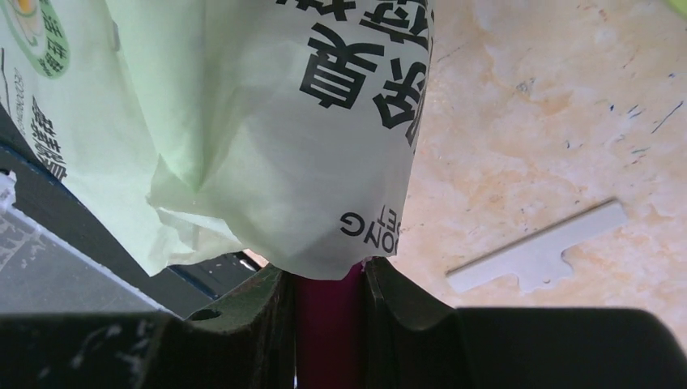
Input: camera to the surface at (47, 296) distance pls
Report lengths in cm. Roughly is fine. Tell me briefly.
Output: The range from the camera to the surface at (47, 296) is 37 centimeters.
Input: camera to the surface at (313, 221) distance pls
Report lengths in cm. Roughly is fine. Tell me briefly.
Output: The range from the camera to the surface at (313, 221) is 10 centimeters.
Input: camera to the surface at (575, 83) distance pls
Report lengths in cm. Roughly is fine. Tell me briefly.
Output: The range from the camera to the surface at (575, 83) is 23 centimeters.
